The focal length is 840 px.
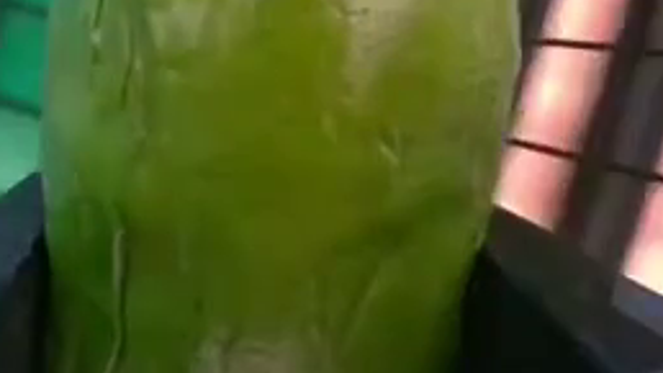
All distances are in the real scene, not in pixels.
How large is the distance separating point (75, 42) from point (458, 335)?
1.88 inches

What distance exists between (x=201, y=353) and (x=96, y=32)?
3.0 cm

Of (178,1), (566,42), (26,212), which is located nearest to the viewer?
(178,1)

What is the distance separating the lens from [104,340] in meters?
0.075

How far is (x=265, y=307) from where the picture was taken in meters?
0.076

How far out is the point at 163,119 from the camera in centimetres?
7.0

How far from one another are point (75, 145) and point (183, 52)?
1.4 cm

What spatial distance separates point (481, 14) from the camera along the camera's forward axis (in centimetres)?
7.5

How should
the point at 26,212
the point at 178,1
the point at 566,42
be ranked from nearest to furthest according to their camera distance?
1. the point at 178,1
2. the point at 26,212
3. the point at 566,42

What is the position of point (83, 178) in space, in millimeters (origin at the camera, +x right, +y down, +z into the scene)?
(-22, -1, 73)

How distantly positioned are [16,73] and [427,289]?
0.588 ft

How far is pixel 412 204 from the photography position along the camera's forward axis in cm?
7.8

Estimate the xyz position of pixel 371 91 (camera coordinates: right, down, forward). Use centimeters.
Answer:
(0.3, -0.8, 7.3)

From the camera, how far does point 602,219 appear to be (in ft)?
0.948

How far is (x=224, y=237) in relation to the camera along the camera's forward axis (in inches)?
2.88

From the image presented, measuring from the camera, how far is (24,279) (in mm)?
77

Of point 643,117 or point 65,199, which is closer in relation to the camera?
point 65,199

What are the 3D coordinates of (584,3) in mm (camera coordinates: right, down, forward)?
(77, -57, 273)

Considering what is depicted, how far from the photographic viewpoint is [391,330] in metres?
0.082

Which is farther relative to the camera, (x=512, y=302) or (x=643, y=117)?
(x=643, y=117)

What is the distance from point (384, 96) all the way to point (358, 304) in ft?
0.063

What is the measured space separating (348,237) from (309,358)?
0.012 m
